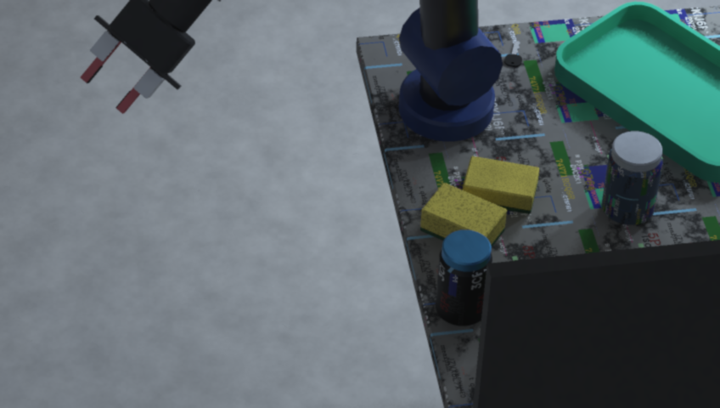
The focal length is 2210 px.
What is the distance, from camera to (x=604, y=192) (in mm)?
2864

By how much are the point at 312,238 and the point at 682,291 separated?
1.524 metres

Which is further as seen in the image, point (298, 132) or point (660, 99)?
point (298, 132)

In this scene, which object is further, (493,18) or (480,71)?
(493,18)

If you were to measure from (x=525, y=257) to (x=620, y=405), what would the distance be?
0.423m

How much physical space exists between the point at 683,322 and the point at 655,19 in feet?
2.891

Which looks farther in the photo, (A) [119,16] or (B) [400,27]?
(B) [400,27]

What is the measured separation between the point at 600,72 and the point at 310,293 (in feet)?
2.676

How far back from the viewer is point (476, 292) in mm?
2696

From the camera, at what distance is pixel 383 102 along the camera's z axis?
302.7 cm

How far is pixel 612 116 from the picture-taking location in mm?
3013

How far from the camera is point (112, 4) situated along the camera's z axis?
420.4 centimetres

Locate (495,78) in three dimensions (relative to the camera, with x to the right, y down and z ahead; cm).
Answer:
(18.0, -16.6, 293.8)

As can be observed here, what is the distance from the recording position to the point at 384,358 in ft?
11.806

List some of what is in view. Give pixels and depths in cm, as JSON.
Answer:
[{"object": "sponge", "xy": [503, 183], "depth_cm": 287.7}]

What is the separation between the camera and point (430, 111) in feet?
9.727

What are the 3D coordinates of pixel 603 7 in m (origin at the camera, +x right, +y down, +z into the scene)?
(0.467, -0.377, 4.239)

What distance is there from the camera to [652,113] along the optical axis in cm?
302.2
